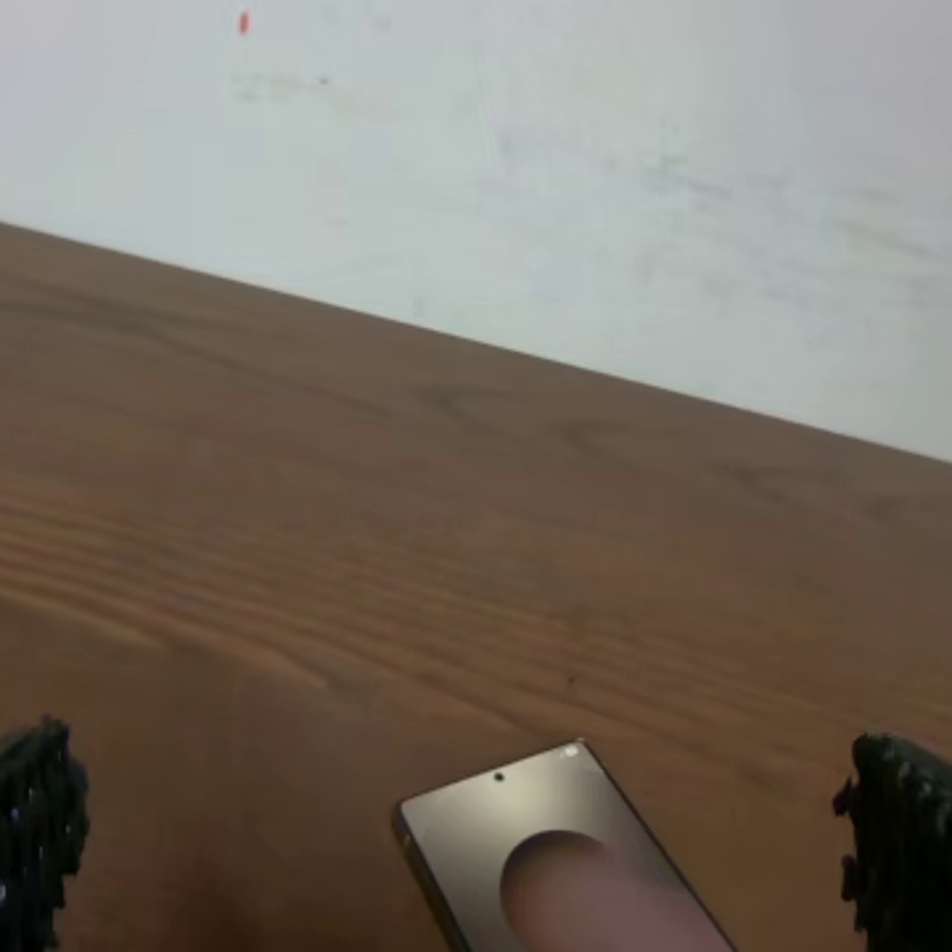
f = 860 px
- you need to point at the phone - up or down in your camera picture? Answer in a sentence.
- To line up on the phone, the camera view shows the gripper should go down.
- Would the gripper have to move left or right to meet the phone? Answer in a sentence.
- In the photo, the phone is found to the right of the gripper.
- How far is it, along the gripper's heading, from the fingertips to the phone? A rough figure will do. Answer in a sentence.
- Projected onto the approach axis, the distance from the fingertips to the phone comes to 0.11m.
